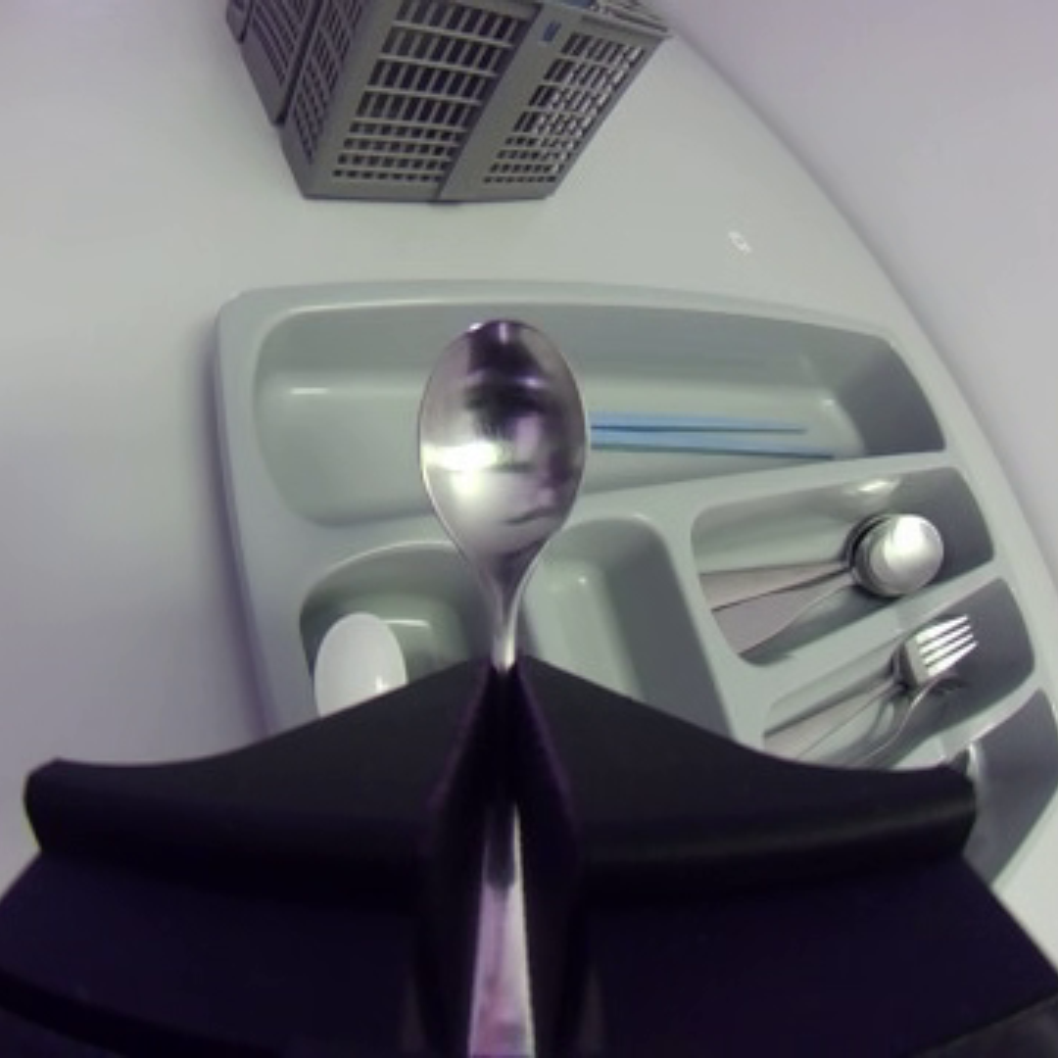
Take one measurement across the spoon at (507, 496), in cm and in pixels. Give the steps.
Physical size ≈ 2.3 cm
Endpoints: (430, 496), (574, 496)
Size in pixels = 574 - 430 = 144 px
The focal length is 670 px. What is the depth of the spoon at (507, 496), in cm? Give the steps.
Distance = focal length × physical size / size in pixels = 670 × 2.3 / 144 = 10.7 cm
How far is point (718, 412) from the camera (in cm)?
31.3
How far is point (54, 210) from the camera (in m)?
0.204
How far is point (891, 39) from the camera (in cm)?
49.6
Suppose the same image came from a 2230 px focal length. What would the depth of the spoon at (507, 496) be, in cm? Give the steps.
Distance = focal length × physical size / size in pixels = 2230 × 2.3 / 144 = 35.6 cm
